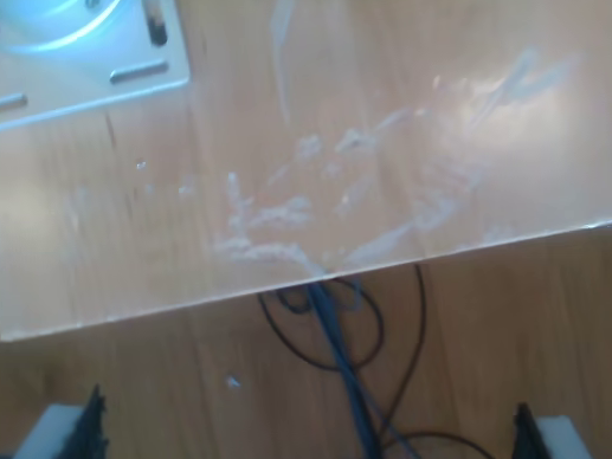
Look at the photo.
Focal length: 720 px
Input: Please tell me whether the spot at (129, 39) or the spot at (596, 373) is farther from the camera. Answer in JSON.
Output: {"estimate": "spot at (596, 373)"}
Input: From where this photo was taken, how far away is the spot at (143, 417)? Report lengths in cm. Answer in JSON.
Output: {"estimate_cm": 118.4}
Input: I want to know how far the spot at (32, 377) is from the camera. Report lengths in cm. Answer in JSON.
Output: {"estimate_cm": 120.3}
